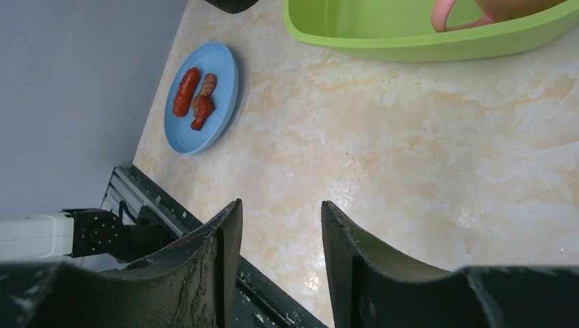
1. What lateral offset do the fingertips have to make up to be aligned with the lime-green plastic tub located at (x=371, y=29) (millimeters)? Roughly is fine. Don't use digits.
Ninety-eight millimetres right
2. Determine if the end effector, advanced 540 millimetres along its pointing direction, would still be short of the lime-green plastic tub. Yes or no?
No
